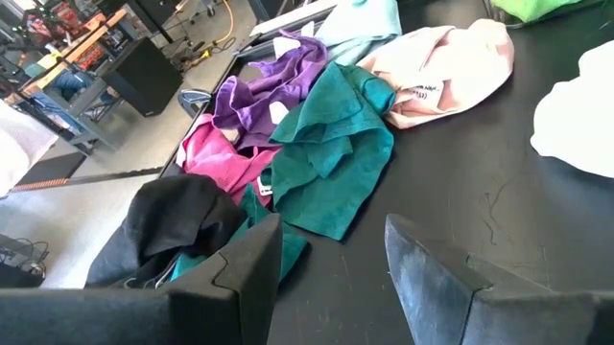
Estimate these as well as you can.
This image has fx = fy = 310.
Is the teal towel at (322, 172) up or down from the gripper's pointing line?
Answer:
down
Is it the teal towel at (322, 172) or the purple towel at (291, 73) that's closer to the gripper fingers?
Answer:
teal towel
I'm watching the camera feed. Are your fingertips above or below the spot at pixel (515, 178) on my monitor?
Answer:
below
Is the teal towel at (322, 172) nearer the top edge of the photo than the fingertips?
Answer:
yes
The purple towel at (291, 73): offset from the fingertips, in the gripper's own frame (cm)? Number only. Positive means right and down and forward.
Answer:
(-3.8, -4.0, 38.3)
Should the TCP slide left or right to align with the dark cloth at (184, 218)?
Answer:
left
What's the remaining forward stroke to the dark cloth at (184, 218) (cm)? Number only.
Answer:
18.5
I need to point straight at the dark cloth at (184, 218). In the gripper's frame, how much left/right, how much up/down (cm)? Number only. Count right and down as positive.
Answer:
(-13.8, 9.5)
